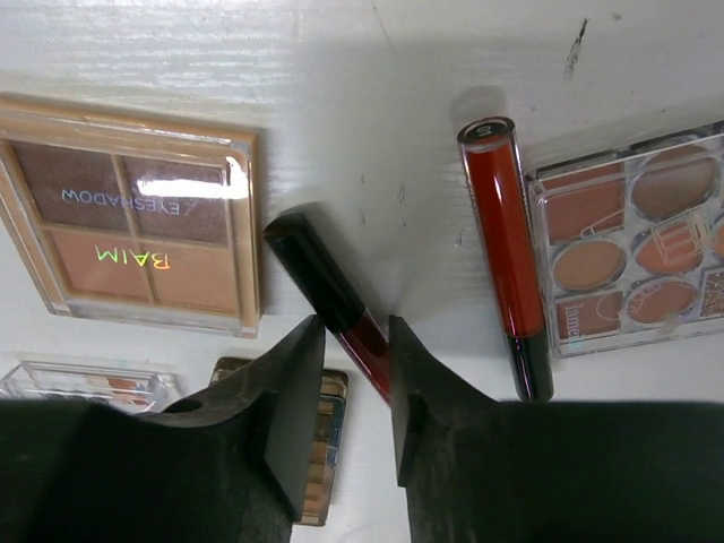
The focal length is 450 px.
1. Of the brown palette located at (x=330, y=441) and the square BAIM compact located at (x=136, y=226), which has the smaller depth?
The square BAIM compact
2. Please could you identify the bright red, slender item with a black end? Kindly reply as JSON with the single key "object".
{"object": "lip gloss tube"}
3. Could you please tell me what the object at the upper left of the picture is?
It is a four-pan eyeshadow palette with a clear lid.
4. Which of point (x=155, y=289) and point (x=229, y=148) is at the front, depth-wise?
Point (x=229, y=148)
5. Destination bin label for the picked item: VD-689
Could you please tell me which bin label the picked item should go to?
VD-689
6. Distance of the square BAIM compact located at (x=136, y=226) relative to the brown palette located at (x=330, y=441)?
About 12.0 cm
7. Estimate the distance from the camera to the black cap located at (x=322, y=272).
About 12.7 cm
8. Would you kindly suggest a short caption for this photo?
Gripper above makeup on a white surface
